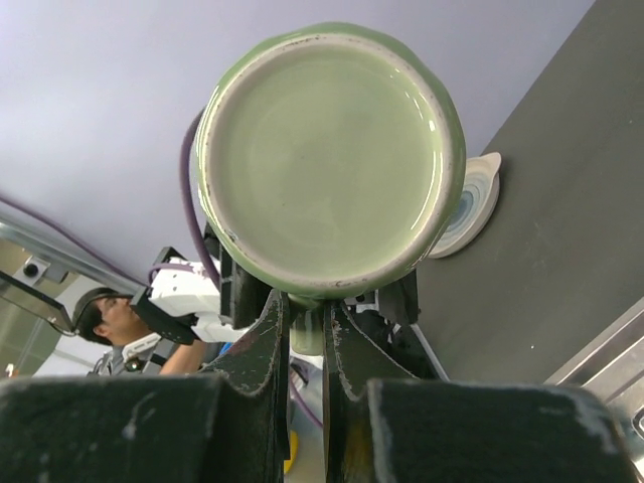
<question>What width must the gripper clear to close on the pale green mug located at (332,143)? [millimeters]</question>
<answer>75 millimeters</answer>
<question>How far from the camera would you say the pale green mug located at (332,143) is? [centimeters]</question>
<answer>10.9 centimeters</answer>
